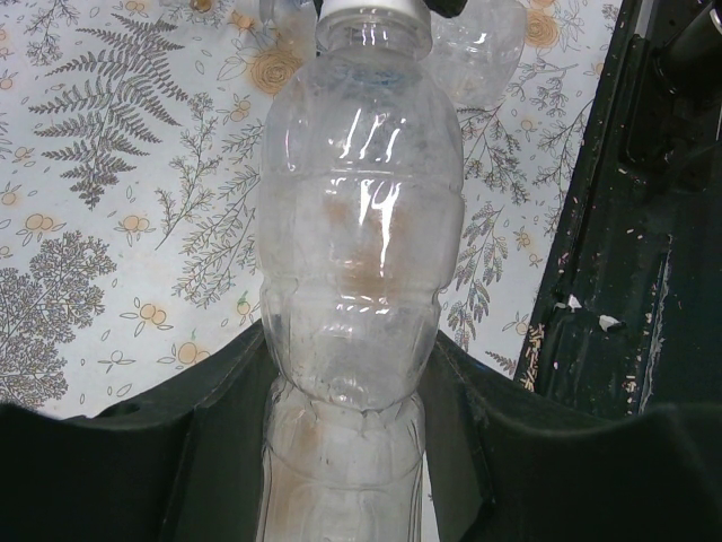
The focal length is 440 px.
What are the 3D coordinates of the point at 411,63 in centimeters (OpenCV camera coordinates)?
(1.5, -5.3, 11.0)

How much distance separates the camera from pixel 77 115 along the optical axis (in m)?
0.30

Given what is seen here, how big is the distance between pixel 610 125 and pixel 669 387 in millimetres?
203

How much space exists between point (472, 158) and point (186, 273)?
0.714 feet

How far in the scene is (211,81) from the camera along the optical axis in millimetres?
322

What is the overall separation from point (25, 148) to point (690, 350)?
0.48 m

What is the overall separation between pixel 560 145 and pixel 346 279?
1.022 feet

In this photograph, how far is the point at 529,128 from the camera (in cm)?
34.1

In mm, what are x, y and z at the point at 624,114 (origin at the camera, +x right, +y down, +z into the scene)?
(221, -130, 356)

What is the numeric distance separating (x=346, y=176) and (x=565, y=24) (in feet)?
1.26

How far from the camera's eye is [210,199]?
29.8 centimetres

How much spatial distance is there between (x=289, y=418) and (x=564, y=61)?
38.6 centimetres

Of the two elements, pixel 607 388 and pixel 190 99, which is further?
pixel 190 99

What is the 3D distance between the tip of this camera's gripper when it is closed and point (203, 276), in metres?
0.17

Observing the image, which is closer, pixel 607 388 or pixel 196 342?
pixel 196 342

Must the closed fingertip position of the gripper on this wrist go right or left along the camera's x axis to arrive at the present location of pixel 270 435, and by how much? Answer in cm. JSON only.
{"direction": "left", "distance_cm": 1.9}

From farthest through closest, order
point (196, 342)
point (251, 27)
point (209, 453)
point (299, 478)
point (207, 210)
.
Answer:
point (251, 27)
point (207, 210)
point (196, 342)
point (299, 478)
point (209, 453)

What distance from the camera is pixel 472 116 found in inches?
13.28

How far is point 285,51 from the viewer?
1.102 feet

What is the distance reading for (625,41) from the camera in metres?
0.38

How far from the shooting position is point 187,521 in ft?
0.23

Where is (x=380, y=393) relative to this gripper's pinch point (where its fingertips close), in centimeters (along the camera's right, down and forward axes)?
(0.7, 0.7, -5.5)

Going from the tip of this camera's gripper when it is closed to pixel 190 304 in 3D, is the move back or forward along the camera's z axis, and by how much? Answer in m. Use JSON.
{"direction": "forward", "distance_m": 0.128}

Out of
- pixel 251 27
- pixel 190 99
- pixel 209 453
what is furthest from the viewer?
pixel 251 27

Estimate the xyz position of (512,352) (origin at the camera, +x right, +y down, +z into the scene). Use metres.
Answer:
(0.106, 0.051, 0.291)

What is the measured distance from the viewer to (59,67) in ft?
1.03

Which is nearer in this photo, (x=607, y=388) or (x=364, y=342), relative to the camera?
(x=364, y=342)
